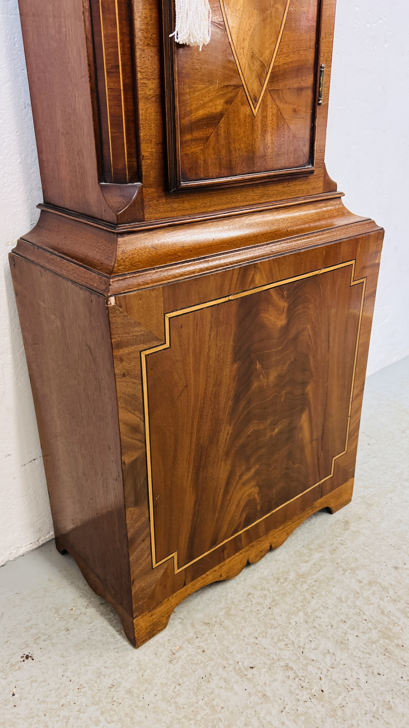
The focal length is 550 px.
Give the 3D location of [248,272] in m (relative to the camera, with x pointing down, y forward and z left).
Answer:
(-0.18, 1.09, -0.09)

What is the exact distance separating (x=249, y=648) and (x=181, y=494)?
0.39 meters

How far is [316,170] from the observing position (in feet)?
4.21

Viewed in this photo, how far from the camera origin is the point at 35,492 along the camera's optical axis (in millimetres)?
1480

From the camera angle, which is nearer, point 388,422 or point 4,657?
point 4,657

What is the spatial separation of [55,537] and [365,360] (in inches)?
39.0

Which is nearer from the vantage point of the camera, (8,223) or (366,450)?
(8,223)

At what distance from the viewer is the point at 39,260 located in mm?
1085

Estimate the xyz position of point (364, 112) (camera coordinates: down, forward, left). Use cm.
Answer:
(-87, 191, -55)

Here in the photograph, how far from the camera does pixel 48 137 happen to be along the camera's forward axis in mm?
1099

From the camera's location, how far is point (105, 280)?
3.01ft

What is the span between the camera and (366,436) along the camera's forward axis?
2.00 m

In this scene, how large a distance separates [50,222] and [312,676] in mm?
1110

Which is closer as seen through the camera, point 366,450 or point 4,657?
point 4,657

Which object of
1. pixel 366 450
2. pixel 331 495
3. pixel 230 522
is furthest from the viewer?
pixel 366 450

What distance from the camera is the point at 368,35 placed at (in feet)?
5.90

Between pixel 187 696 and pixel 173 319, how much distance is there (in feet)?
2.55

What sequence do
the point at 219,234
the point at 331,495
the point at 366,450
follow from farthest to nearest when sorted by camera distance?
1. the point at 366,450
2. the point at 331,495
3. the point at 219,234

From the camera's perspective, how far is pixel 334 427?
152 cm

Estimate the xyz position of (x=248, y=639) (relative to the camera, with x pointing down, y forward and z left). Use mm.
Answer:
(627, 1251, -101)

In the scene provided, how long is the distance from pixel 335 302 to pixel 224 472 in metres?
0.49

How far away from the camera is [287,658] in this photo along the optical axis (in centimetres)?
121

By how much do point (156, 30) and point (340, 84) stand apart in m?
1.07
